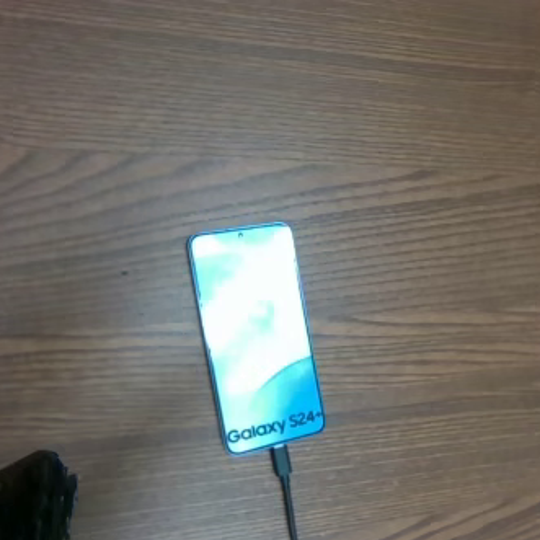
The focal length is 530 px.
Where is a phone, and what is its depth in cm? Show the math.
Position in the image: (245, 258)
Edges: (238, 229), (275, 444)
Apparent span = sqrt((275 - 238)^2 + (444 - 229)^2) = 218 px
Actual span ≈ 15.6 cm
Distance = focal length * actual span / apparent span = 530 * 15.6 / 218 = 37.9 cm
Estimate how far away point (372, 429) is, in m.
0.414
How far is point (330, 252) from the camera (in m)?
0.413
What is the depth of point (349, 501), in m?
0.404
